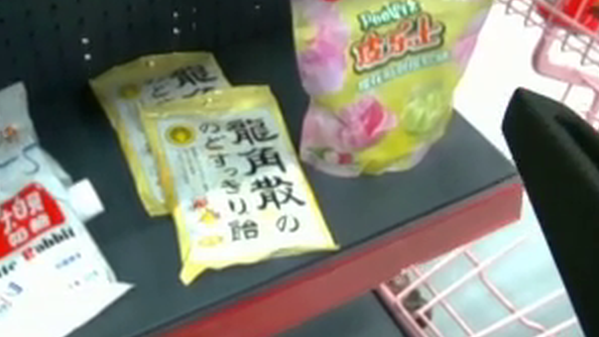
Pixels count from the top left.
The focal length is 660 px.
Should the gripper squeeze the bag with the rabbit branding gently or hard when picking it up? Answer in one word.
Gently
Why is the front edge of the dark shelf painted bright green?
The front edge of the shelf is red, not green.
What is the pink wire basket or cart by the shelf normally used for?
Carrying shopping
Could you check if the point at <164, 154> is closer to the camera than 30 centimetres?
No.
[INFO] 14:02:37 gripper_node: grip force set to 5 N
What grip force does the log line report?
The log line reports a grip force of 5 N.
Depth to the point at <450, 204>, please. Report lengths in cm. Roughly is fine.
62 centimetres.
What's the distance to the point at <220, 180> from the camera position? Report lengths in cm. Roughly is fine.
57 centimetres.
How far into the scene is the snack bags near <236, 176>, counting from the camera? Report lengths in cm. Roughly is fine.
58 centimetres.
